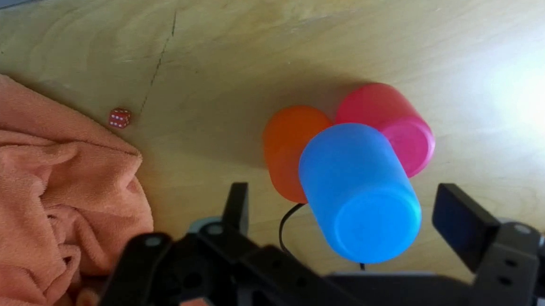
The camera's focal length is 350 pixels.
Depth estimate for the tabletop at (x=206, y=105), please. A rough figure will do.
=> 34 centimetres
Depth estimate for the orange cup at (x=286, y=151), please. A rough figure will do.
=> 27 centimetres
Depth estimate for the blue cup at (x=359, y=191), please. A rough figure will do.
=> 19 centimetres
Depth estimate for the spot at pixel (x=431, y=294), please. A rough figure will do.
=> 9 centimetres
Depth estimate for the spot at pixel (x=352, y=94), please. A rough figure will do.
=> 33 centimetres
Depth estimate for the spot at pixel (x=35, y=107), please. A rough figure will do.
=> 33 centimetres
